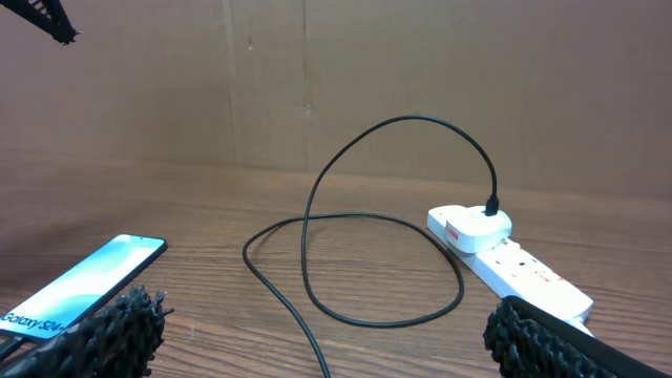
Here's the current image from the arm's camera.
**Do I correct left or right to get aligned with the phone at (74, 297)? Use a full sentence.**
With the gripper as reference, the phone at (74, 297) sits to the left.

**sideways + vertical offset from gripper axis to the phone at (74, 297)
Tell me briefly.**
Move the gripper 264 mm left and 173 mm down.

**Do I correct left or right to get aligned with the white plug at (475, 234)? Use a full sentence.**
With the gripper as reference, the white plug at (475, 234) sits to the right.

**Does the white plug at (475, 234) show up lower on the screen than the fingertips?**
No.

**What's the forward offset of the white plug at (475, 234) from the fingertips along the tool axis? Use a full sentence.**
Only counting the approach direction, the white plug at (475, 234) is forward of the fingertip plane by 244 mm.

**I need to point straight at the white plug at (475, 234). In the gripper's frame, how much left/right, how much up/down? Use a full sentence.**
It's 153 mm right and 128 mm down in the gripper's frame.

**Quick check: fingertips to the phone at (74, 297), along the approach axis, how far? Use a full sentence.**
Along the gripper's pointing direction, the phone at (74, 297) lies ahead of the fingertips by 192 mm.

